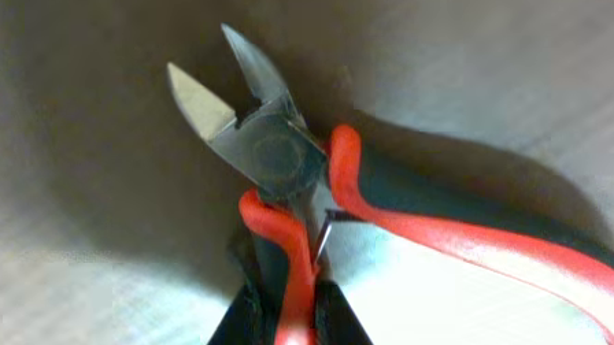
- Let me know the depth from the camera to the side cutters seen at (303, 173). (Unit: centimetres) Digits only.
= 7.8
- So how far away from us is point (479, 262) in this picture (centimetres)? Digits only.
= 8.3
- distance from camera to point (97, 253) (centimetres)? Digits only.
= 9.2
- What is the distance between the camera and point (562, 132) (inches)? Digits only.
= 3.4
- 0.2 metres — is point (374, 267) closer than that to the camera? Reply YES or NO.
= YES
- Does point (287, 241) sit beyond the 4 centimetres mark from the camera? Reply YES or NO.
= YES
